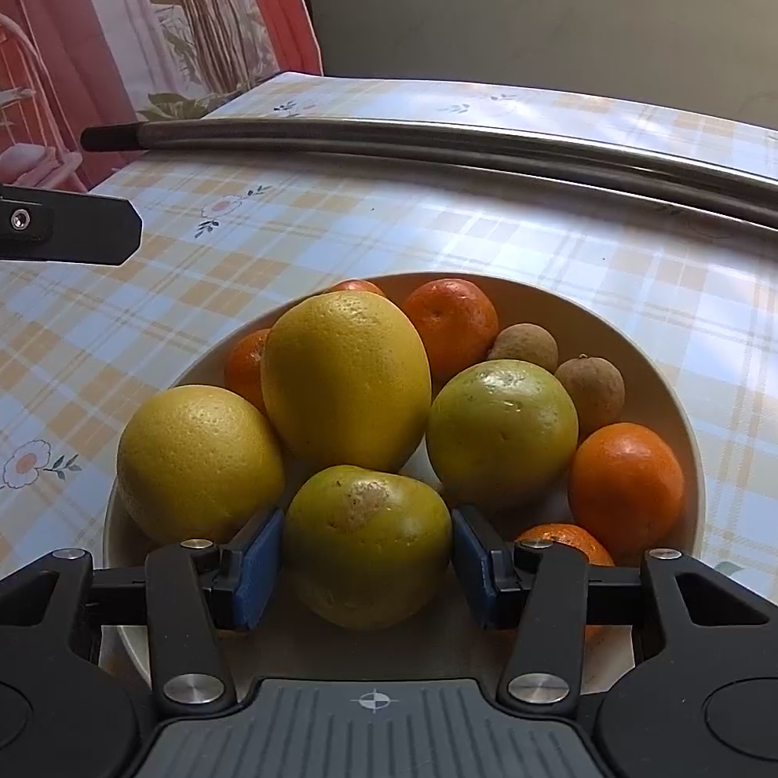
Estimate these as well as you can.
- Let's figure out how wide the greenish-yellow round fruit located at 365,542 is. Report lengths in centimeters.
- 3.8 cm
